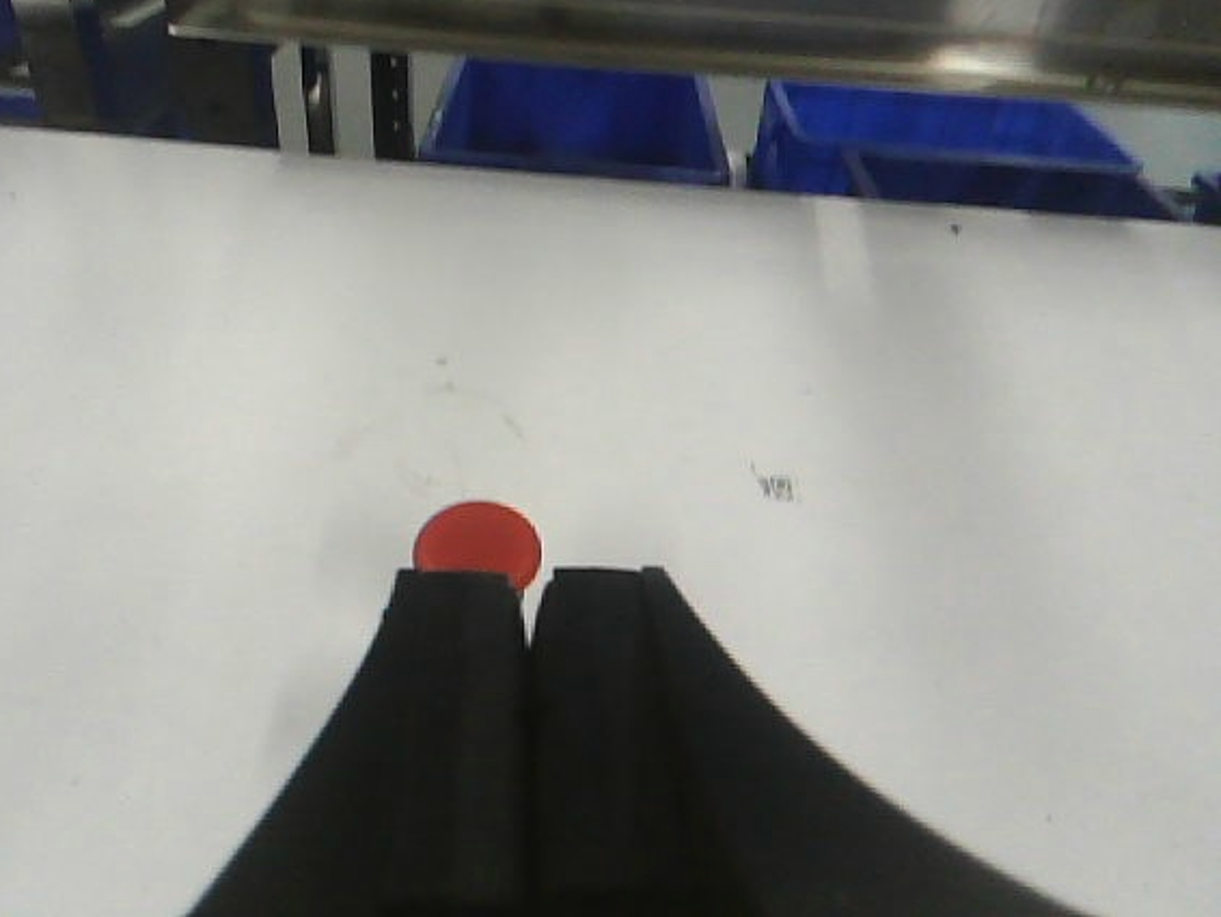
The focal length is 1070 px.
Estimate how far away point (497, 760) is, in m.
0.082
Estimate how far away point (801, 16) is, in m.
0.521
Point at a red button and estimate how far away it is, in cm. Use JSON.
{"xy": [471, 538], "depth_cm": 32.0}
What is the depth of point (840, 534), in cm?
42.6
